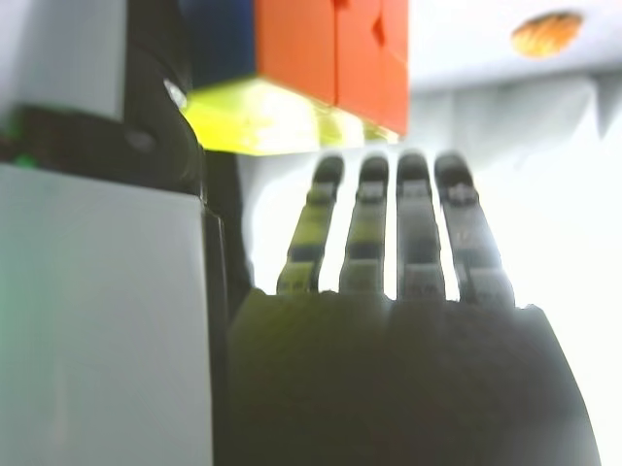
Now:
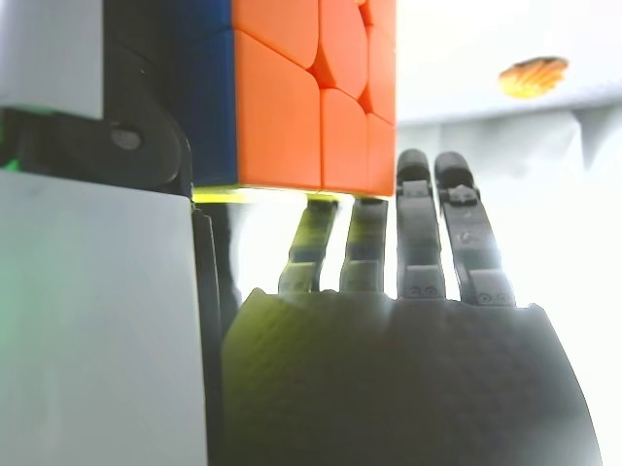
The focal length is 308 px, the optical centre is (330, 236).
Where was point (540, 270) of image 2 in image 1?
[550, 237]
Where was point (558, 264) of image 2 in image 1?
[568, 231]
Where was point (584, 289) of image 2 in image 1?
[594, 256]
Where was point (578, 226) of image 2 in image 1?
[590, 193]
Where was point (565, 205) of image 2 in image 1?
[577, 171]
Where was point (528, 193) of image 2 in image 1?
[540, 160]
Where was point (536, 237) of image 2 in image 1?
[547, 204]
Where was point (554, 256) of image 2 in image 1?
[564, 223]
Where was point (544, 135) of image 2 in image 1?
[558, 100]
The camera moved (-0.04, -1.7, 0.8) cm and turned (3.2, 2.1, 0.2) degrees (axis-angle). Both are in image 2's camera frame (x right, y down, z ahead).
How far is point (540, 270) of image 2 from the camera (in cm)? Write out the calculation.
Match in image 1: (550, 237)
Lens distortion: too large to triangulate
Depth by eye ≈ 30.3 cm
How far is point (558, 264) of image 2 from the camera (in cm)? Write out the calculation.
Match in image 1: (568, 231)
Lens distortion: too large to triangulate
Depth by eye ≈ 29.5 cm
